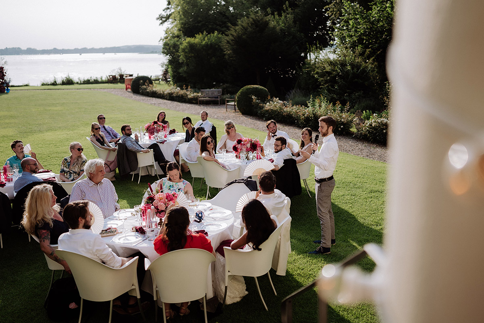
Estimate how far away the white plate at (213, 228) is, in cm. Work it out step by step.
Endpoints: (204, 230), (226, 223)
Real span ≈ 29.4 cm
Span in pixels = √((226 - 204)² + (230 - 223)²) = 23 px
Focal length ≈ 350 px
Depth = focal length · real span / span in pixels = 350 · 29.4 / 23 = 447.4 cm
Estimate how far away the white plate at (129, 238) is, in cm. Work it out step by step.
Endpoints: (112, 239), (141, 237)
Real span ≈ 35.6 cm
Span in pixels = √((141 - 112)² + (239 - 237)²) = 29 px
Depth = focal length · real span / span in pixels = 350 · 35.6 / 29 = 429.7 cm
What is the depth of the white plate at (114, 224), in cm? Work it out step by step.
Endpoints: (104, 223), (123, 224)
Real span ≈ 26.8 cm
Span in pixels = √((123 - 104)² + (224 - 223)²) = 19 px
Depth = focal length · real span / span in pixels = 350 · 26.8 / 19 = 493.7 cm
